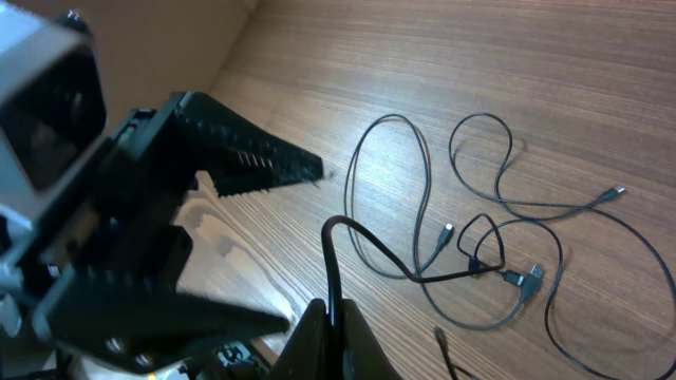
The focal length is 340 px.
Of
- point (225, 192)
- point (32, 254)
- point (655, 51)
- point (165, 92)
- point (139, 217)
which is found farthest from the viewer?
point (165, 92)

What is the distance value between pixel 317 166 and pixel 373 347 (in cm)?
12.0

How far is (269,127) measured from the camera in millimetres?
741

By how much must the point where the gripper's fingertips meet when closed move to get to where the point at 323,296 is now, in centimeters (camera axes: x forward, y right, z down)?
(47.6, -1.8, 14.3)

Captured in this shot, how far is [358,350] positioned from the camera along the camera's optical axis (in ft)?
0.209

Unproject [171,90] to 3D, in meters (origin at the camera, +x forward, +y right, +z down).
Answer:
(0.823, -0.393, -0.239)

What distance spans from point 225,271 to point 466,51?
1.985ft

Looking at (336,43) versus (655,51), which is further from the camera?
(336,43)

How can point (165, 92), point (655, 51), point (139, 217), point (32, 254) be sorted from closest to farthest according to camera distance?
point (32, 254), point (139, 217), point (655, 51), point (165, 92)

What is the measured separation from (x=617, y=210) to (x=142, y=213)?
493 millimetres

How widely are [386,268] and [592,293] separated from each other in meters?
0.258

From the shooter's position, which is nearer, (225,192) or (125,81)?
(225,192)

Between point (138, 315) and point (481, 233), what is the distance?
1.472ft

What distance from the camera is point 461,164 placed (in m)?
0.513

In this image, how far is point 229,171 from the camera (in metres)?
0.198

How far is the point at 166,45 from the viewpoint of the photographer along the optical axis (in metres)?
0.775

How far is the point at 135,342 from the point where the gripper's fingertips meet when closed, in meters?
0.096

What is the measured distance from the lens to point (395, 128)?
23.06 inches

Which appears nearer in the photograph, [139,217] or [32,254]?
[32,254]

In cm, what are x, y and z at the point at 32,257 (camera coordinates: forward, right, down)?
(12.6, -11.3, 2.5)

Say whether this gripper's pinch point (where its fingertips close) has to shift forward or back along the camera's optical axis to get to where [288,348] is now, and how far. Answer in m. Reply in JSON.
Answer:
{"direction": "back", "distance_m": 0.030}

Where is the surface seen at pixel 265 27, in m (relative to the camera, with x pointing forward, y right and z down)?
(0.844, -0.170, -0.399)

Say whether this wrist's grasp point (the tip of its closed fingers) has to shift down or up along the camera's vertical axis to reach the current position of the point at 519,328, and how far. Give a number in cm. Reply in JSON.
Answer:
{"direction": "down", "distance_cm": 13.9}

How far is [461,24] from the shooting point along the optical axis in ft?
1.887

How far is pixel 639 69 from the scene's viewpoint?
430 millimetres

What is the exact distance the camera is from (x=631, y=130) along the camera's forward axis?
0.418 metres

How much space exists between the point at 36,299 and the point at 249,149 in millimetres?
102
